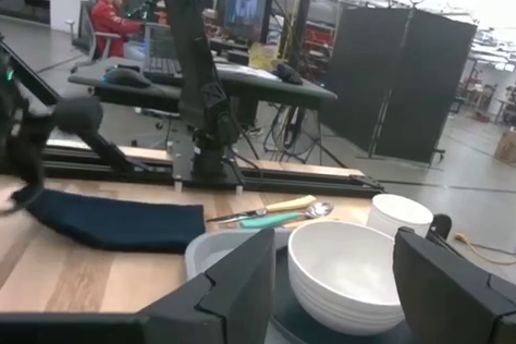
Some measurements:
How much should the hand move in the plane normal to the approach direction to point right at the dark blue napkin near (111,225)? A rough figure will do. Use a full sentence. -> It's 25 cm to the left and 15 cm down in the gripper's frame.
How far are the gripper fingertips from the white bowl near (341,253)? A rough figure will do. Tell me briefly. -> I estimate 33 cm.
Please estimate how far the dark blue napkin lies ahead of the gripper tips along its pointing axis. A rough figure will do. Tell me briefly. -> 30 cm forward.
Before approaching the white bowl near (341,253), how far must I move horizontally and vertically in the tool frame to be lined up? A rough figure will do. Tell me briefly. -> It's 4 cm to the right and 18 cm down.
